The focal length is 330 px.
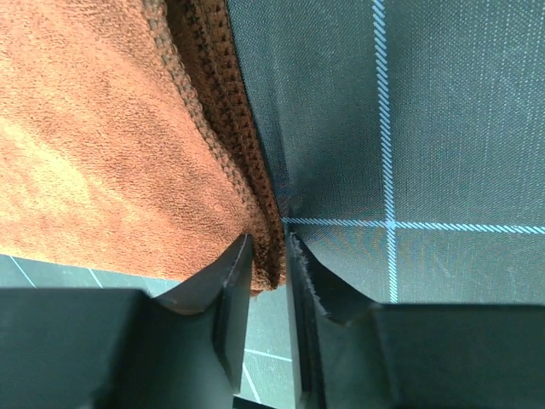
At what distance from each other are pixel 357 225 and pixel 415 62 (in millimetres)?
64

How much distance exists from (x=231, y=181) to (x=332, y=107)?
0.05m

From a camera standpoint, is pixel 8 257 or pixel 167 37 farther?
pixel 8 257

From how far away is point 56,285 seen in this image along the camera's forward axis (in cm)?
28.8

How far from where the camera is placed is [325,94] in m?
0.11

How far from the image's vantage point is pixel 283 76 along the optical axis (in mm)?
114

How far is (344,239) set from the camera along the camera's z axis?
14.2cm

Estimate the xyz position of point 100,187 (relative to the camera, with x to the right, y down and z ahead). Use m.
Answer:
(-0.081, -0.008, 0.155)

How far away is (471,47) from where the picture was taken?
0.295 feet

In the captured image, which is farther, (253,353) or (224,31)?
(253,353)

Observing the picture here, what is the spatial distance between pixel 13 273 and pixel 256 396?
0.25 meters

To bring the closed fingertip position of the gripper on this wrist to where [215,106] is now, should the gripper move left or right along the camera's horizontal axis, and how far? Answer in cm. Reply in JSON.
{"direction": "left", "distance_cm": 1.8}

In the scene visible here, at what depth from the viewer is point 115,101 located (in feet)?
0.42

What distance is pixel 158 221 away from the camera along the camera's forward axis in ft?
0.51

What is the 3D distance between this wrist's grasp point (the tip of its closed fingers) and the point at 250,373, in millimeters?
140

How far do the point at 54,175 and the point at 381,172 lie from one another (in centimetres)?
15.6

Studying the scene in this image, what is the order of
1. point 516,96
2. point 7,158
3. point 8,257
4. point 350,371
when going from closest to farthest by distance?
1. point 350,371
2. point 516,96
3. point 7,158
4. point 8,257

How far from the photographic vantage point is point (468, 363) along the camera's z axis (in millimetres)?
30

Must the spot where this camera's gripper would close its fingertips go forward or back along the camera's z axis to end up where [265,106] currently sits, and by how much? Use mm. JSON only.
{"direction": "back", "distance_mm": 27}

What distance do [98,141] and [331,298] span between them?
0.380ft

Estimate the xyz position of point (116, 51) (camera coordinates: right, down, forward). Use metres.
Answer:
(-0.052, -0.051, 0.110)

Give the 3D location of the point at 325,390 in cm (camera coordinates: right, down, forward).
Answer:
(0.9, 3.4, 5.9)

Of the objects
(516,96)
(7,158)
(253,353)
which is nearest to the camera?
(516,96)

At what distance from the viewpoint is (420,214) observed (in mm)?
123

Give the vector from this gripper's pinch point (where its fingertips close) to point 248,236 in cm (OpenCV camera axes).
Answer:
(-0.8, -0.4, -0.7)

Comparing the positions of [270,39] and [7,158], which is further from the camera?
[7,158]

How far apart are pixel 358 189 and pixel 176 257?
3.80 inches
